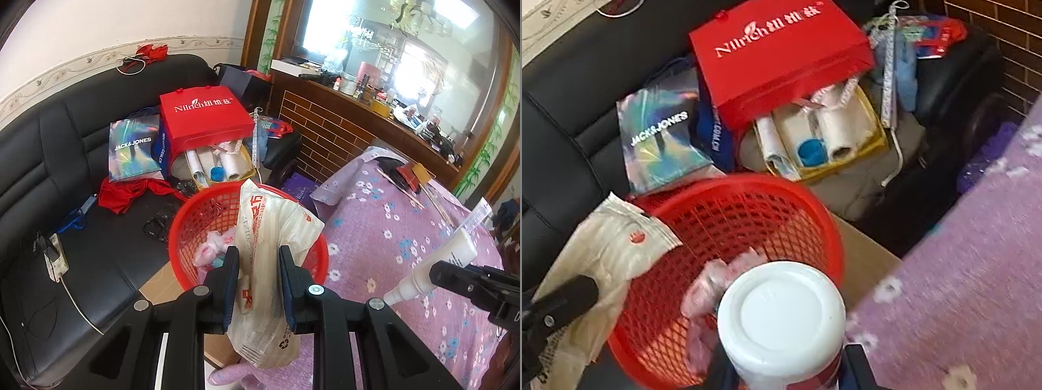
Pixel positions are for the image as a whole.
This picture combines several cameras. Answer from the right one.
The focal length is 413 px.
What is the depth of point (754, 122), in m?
0.875
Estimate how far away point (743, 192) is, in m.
0.379
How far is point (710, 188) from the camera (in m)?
0.380
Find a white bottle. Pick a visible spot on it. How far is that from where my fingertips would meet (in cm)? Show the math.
Where the fingertips would meet: pixel (788, 360), depth ≈ 12.9 cm
White bottle: pixel (783, 327), depth ≈ 9.6 cm
Ahead = object depth − fingertip depth = 9.6 − 12.9 = -3.3 cm
Right of the fingertips ≈ -0.2 cm
Down from the fingertips ≈ -1.8 cm
Straight-line distance = √(ahead² + right² + down²) = √((-3.3)² + (-0.2)² + (-1.8)²) = 3.8 cm
